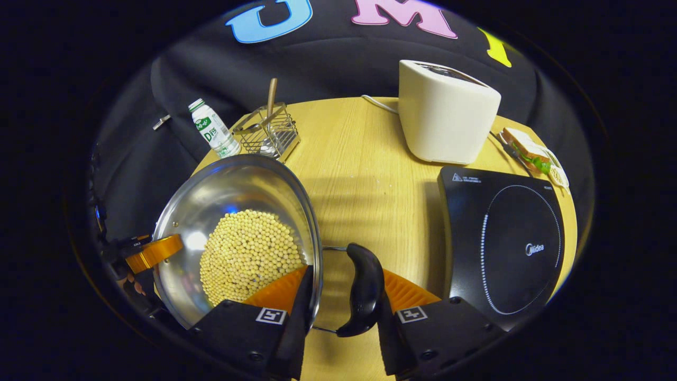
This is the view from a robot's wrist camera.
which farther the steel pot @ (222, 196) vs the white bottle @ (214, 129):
the white bottle
